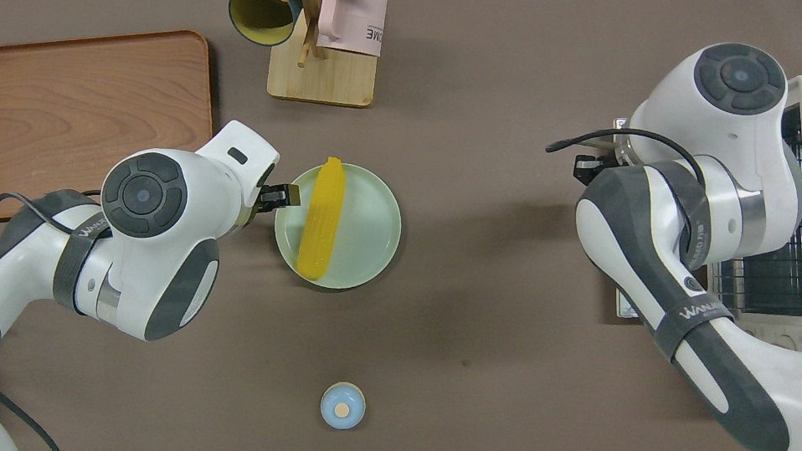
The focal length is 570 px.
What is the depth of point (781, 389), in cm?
37.0
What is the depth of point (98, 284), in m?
0.49
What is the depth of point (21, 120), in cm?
86.3
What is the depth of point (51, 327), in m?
0.84
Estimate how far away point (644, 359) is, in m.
0.84
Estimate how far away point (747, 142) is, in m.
0.46
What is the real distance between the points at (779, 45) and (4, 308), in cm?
107.9
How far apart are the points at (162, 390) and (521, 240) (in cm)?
56.9
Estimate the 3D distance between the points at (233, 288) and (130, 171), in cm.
40.7
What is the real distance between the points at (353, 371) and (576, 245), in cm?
37.9
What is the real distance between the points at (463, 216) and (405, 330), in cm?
18.9
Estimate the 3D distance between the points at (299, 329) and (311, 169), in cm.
23.6
